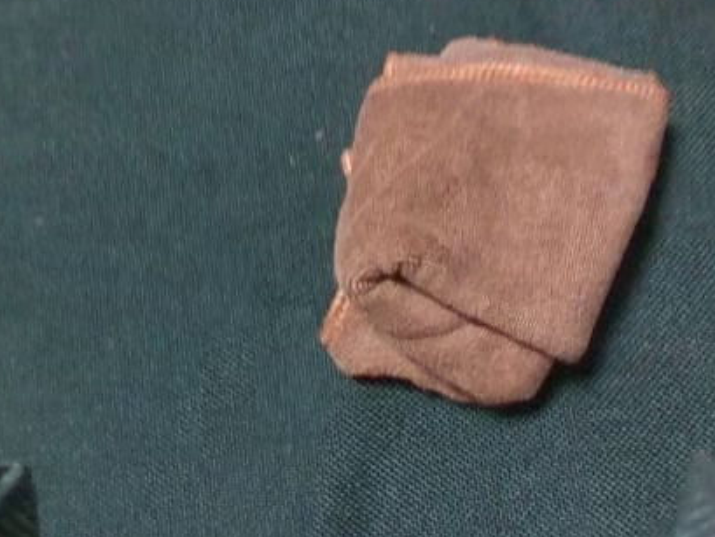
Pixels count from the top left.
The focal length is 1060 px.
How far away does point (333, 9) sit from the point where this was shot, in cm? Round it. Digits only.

38

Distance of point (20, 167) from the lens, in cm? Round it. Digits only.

37

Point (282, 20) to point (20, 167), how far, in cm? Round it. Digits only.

11

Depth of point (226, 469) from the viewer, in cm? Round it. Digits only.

35

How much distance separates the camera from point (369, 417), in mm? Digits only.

347

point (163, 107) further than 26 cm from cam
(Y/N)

Y

